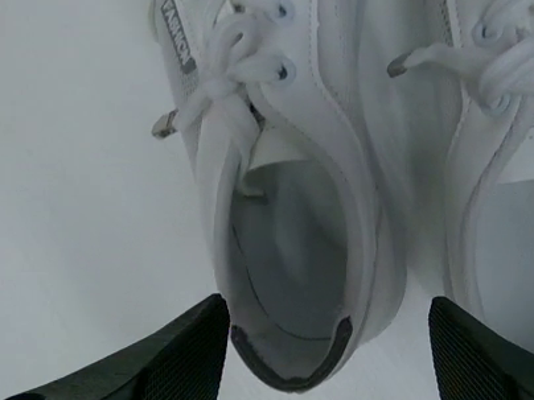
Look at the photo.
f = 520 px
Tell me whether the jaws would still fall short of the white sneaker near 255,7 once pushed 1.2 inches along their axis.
Yes.
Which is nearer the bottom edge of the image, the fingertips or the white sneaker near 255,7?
The fingertips.
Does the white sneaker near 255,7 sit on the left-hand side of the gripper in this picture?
Yes.
